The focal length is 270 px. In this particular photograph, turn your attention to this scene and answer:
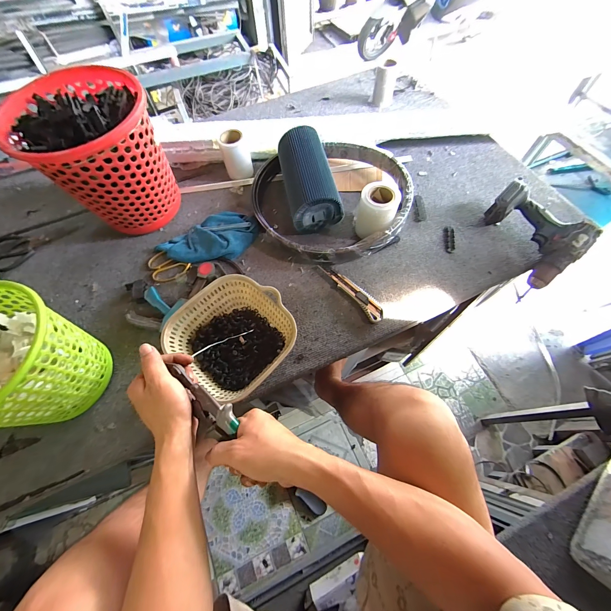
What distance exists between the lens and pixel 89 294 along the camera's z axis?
0.609 metres

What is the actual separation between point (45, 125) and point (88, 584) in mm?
667

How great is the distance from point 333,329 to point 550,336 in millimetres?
2061

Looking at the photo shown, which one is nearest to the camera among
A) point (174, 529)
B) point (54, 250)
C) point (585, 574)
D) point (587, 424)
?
point (174, 529)

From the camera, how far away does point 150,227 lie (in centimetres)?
65.7

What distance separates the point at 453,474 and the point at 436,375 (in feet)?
4.818

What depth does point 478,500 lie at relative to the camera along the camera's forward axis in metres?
0.327

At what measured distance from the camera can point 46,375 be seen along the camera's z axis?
14.79 inches

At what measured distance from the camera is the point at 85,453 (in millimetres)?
466

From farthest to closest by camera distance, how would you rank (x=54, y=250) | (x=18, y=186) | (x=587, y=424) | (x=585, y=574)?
(x=587, y=424) > (x=18, y=186) > (x=54, y=250) > (x=585, y=574)

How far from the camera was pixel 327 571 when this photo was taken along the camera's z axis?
113.2 cm

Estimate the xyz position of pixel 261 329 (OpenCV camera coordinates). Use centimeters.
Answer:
(-8.6, 4.7, 53.3)

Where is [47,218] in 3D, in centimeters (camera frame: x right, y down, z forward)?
(-68.8, -23.2, 72.5)

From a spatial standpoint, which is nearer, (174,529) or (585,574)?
(174,529)

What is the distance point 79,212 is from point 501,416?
6.293ft

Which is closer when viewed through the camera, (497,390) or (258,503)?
(258,503)

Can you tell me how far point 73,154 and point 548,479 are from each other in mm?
1938

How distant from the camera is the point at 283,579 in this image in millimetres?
1153

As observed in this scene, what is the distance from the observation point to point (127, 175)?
52.2 centimetres

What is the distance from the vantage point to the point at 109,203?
1.824ft

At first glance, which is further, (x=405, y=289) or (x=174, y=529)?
(x=405, y=289)

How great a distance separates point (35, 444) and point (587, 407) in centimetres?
146.1

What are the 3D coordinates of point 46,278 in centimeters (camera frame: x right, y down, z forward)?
(-59.7, -6.1, 62.7)
